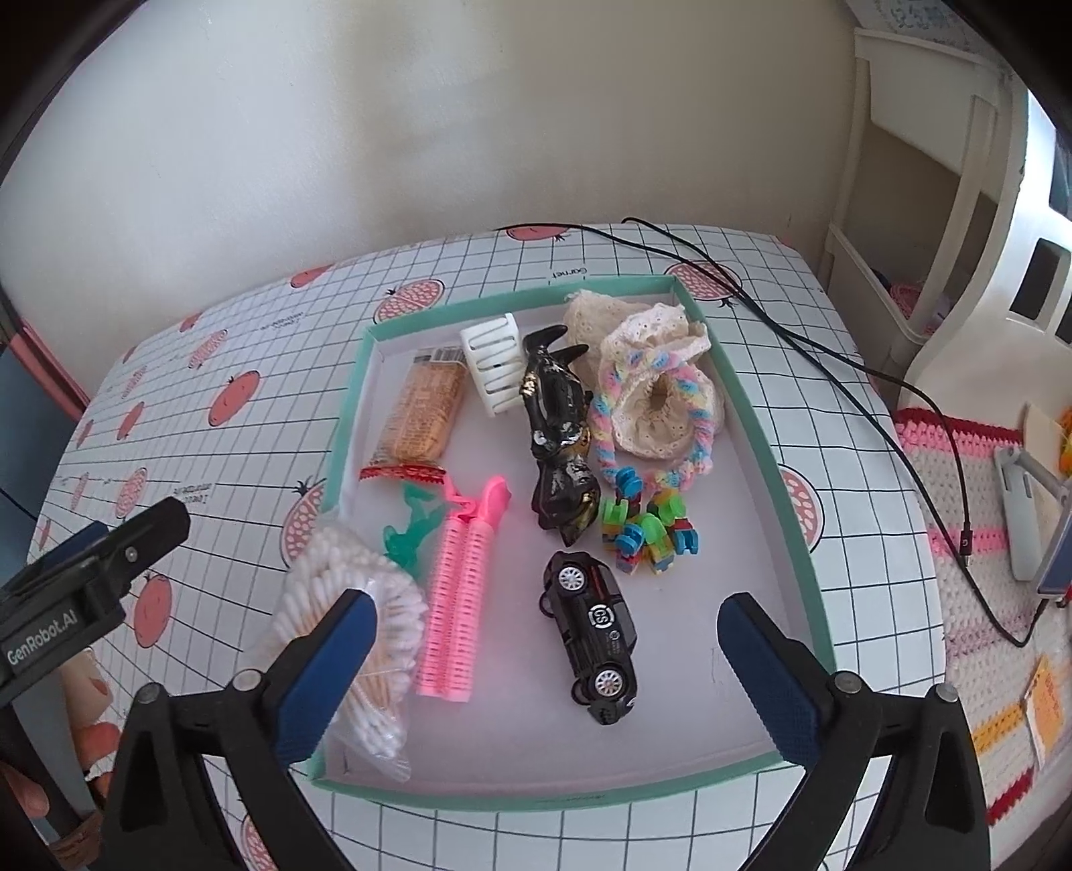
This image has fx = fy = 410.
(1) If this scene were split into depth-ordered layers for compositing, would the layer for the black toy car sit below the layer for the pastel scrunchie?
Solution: no
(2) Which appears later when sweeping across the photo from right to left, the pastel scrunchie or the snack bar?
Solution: the snack bar
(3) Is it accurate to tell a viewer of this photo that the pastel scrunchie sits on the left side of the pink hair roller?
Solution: no
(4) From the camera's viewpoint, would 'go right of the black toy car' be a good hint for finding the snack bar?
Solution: no
